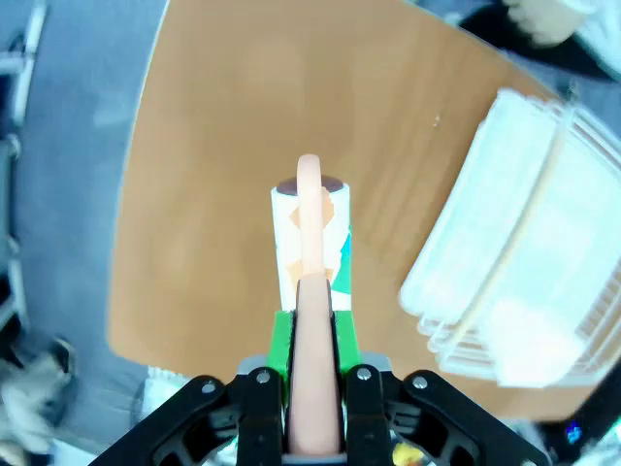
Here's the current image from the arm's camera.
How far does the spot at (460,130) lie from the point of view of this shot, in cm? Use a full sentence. From the look of it, the spot at (460,130) is 39.3 cm from the camera.
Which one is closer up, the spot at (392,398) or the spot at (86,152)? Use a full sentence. Out of the spot at (392,398) and the spot at (86,152), closest to the camera is the spot at (392,398).
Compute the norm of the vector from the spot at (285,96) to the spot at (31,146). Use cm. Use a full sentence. The Euclidean distance from the spot at (285,96) to the spot at (31,146) measures 137.8 cm.
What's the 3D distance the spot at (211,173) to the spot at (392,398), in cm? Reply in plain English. Straight-line distance, the spot at (211,173) to the spot at (392,398): 34.9 cm.
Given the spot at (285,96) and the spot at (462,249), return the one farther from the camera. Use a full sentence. Looking at the spot at (285,96) and the spot at (462,249), the one further back is the spot at (462,249).
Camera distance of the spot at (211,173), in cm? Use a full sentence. Looking through the camera, the spot at (211,173) is about 39.2 cm away.
